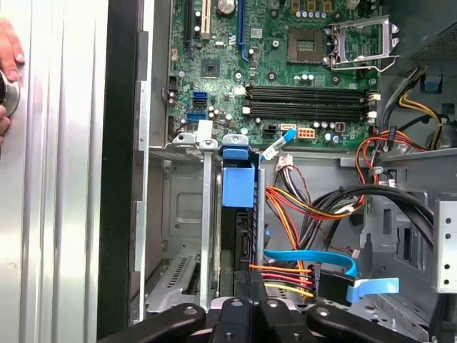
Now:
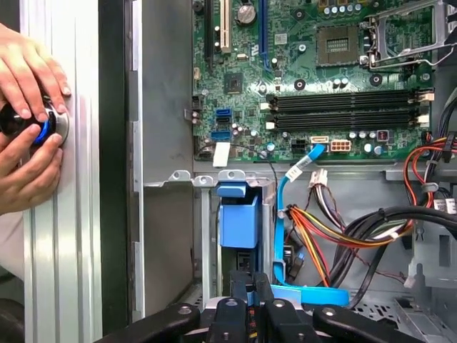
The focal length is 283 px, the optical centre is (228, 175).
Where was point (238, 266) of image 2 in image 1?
[236, 226]
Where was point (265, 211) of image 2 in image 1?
[262, 176]
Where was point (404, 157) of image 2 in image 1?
[355, 146]
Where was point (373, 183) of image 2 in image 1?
[330, 168]
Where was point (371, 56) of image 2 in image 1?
[332, 58]
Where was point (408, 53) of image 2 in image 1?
[362, 59]
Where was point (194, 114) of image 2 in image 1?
[171, 94]
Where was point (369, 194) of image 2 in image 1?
[326, 178]
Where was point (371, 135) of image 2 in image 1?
[331, 126]
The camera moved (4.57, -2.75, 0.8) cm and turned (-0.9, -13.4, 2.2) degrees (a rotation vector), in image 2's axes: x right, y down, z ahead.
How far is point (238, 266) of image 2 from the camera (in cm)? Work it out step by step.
Match in image 1: (236, 226)
Lens distortion: small
Without the rotation = (236, 226) rotated by (0.9, 13.4, -2.2) degrees = (306, 221)
Parallax in x = 306 - 238 = 68 px
Pixels from centre = 306 - 228 = 78 px
Depth = (focal length × move right - pixels from centre × move ahead) / parallax = (283 × 4.57 - 78 × 0.8) / 68 = (1293.31 - 62.4) / 68 = 1230.91 / 68 = 18.1 cm
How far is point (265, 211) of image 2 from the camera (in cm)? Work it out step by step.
Match in image 1: (262, 176)
Lens distortion: small
Without the rotation = (262, 176) rotated by (0.9, 13.4, -2.2) degrees = (332, 169)
Parallax in x = 332 - 265 = 67 px
Pixels from centre = 332 - 228 = 104 px
Depth = (focal length × move right - pixels from centre × move ahead) / parallax = (283 × 4.57 - 104 × 0.8) / 67 = (1293.31 - 83.2) / 67 = 1210.11 / 67 = 18.1 cm
